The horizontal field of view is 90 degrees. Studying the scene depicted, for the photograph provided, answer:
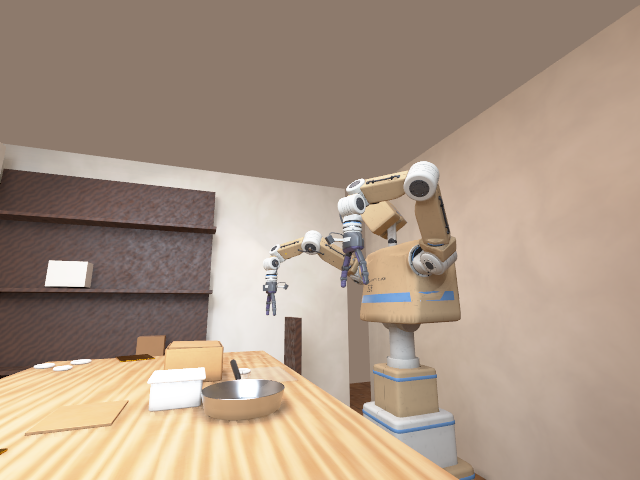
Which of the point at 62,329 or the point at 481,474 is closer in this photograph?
the point at 481,474

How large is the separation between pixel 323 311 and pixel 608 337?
2165 millimetres

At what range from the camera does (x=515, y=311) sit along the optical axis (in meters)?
1.828

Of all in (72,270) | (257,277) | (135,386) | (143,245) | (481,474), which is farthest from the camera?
(257,277)

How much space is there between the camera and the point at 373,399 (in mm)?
3191

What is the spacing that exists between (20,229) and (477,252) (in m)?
3.239

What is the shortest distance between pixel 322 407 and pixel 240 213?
243.6 cm

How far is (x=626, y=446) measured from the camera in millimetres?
1325

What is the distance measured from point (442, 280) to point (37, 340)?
107.17 inches

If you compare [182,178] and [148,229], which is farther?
[182,178]

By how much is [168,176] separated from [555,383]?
314.0cm

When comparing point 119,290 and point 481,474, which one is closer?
point 481,474

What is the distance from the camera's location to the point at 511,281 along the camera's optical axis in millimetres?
1863

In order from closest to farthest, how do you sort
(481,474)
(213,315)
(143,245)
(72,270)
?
1. (481,474)
2. (72,270)
3. (143,245)
4. (213,315)

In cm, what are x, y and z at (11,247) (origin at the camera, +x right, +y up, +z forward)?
(-221.8, -5.4, 230.0)

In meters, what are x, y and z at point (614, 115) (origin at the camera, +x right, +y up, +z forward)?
(1.327, 0.561, 1.441)

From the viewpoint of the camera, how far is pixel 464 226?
2.226m

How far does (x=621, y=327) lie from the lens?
53.82 inches

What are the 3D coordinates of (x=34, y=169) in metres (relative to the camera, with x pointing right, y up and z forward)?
(-2.275, 0.562, 2.549)

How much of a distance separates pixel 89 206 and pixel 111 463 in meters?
2.527

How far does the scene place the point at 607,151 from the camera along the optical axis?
4.781ft

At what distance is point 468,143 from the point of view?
7.356 ft

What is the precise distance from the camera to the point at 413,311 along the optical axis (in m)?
1.105
